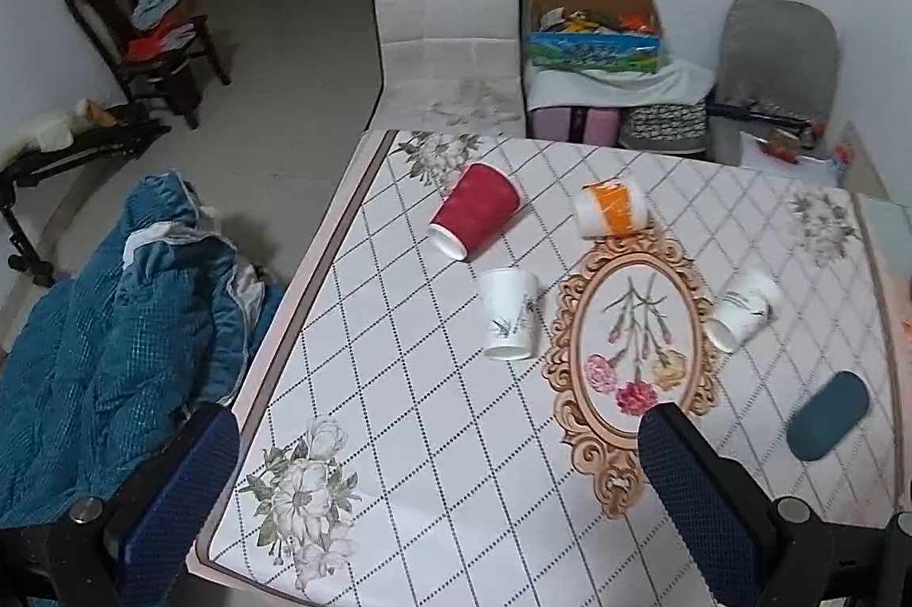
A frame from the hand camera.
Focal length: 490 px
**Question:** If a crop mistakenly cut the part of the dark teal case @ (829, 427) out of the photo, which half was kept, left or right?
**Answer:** left

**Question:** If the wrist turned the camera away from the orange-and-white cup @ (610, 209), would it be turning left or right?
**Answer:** left

